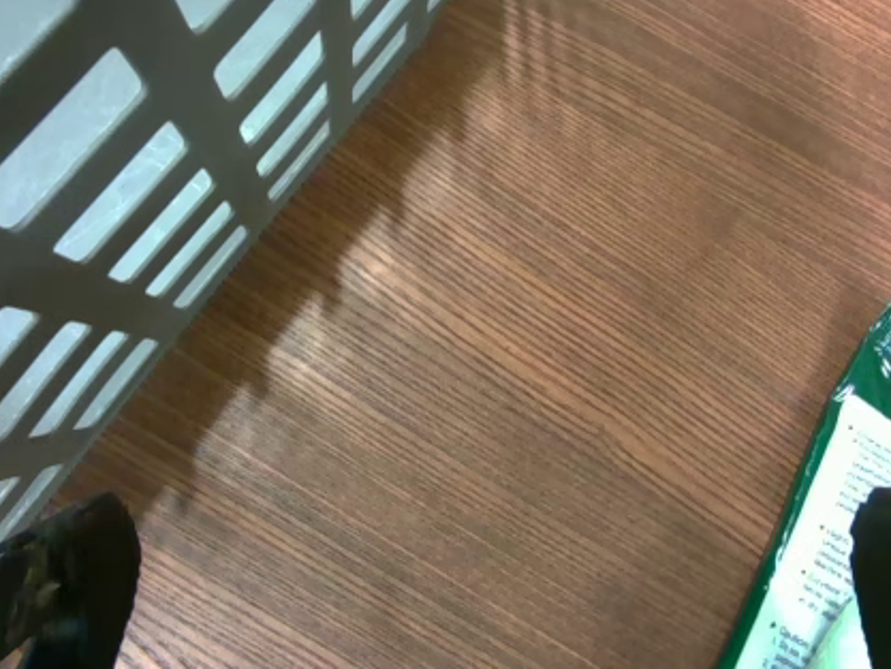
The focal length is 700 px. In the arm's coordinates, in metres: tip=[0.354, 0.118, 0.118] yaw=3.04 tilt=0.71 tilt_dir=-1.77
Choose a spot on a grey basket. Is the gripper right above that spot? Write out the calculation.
Grey basket: at (92, 28)
Where the gripper would land: (463, 491)
Offset right in the image: about -0.052 m
Offset up in the image: about 0.061 m
Image right, in the arm's axes = (cos(yaw), sin(yaw)) = (cos(3.04), sin(3.04)) = (-0.995, 0.101)
Image up, in the arm's axes = (-sin(yaw), cos(yaw)) = (-0.101, -0.995)
Move = offset right * image right + offset up * image up = -0.052 * (-0.995, 0.101) + 0.061 * (-0.101, -0.995) = (0.046, -0.066) m
Target = tip + move = (0.354, 0.118) + (0.046, -0.066) = (0.400, 0.052) m
Distance to move = sqrt(0.046^2 + (-0.066)^2) = 0.080 m
Lined up (within 0.02 m)? 0.080 >= 0.02, so no
